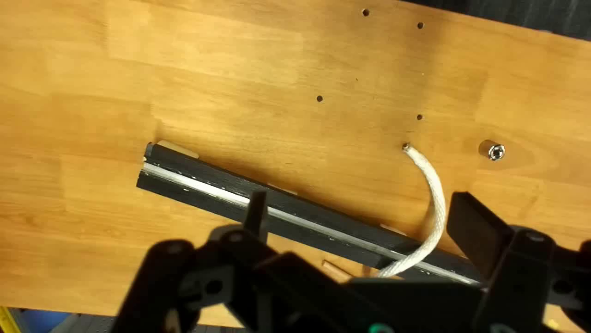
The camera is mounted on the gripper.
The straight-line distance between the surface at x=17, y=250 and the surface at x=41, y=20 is 37.2 cm.
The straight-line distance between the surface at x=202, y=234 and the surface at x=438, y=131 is 42.1 cm.
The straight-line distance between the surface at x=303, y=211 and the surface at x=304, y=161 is 8.2 cm.
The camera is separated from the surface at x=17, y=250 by 56.2 cm.
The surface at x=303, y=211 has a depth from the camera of 50.7 cm.
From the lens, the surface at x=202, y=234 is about 57.3 cm away.
